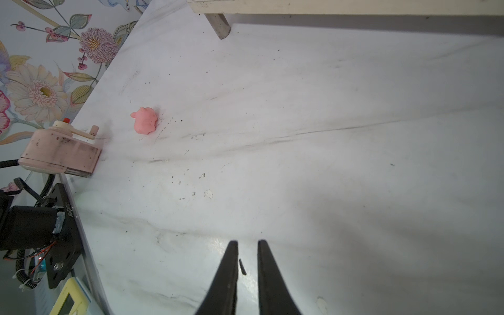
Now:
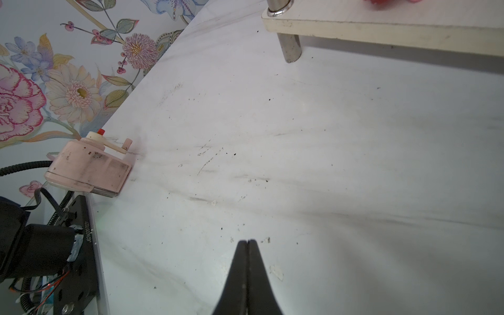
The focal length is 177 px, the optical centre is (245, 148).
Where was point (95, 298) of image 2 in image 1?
[81, 255]
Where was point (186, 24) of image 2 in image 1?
[140, 13]
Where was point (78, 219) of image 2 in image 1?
[59, 201]
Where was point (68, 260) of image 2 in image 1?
[54, 232]
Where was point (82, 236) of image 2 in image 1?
[63, 213]
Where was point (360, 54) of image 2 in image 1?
[269, 25]
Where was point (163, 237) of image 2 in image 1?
[130, 195]
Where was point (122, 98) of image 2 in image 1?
[88, 93]
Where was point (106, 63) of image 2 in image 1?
[66, 60]
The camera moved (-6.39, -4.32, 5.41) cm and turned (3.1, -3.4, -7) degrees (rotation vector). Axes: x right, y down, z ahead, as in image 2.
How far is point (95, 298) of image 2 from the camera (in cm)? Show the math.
Match in image 1: (81, 255)
Lens distortion: small, but non-square pixels can throw off triangulation
Depth by eye ≈ 23.0 cm
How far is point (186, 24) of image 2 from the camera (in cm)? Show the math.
Match in image 1: (140, 13)
Lens distortion: small, but non-square pixels can throw off triangulation
Depth by eye ≈ 54.0 cm
